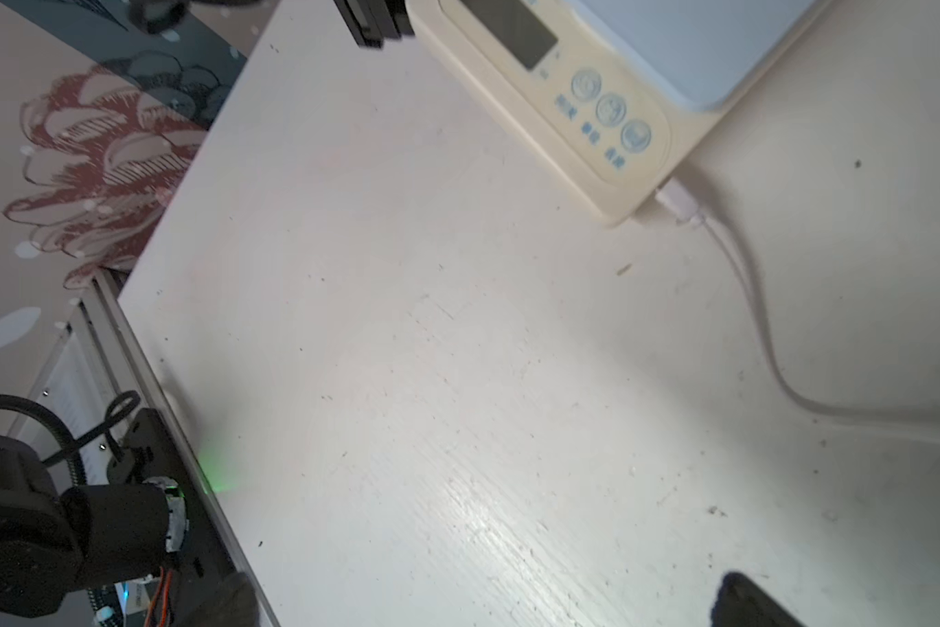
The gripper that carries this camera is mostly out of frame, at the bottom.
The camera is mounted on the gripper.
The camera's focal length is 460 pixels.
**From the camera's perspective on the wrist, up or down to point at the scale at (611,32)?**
It's up.

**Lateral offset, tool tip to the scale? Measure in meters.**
Close to 0.05 m right.

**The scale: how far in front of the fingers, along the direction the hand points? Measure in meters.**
That'd be 0.16 m.

